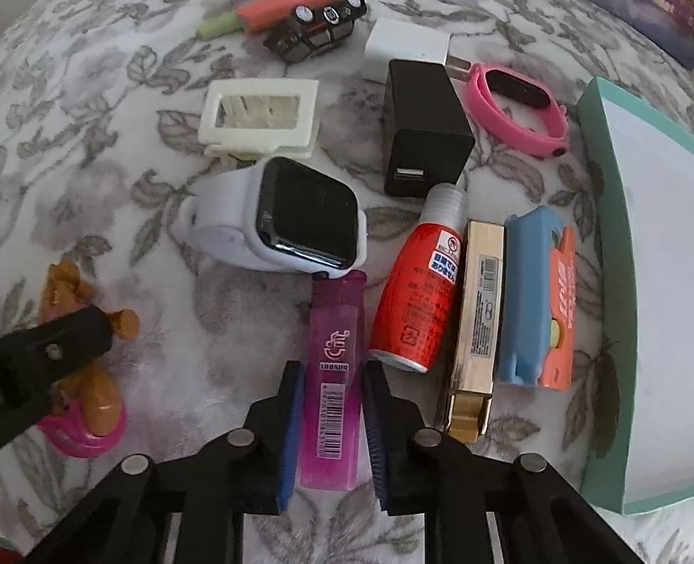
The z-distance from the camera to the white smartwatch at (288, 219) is 10 cm.
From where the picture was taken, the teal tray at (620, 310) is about 12 cm away.
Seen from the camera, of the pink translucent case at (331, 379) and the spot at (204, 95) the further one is the spot at (204, 95).
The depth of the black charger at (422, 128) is 11 cm.
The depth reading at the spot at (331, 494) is 11 cm.
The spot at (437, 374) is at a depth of 13 cm.
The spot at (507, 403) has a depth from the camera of 12 cm.
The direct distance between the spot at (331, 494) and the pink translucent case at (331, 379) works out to 5 cm.
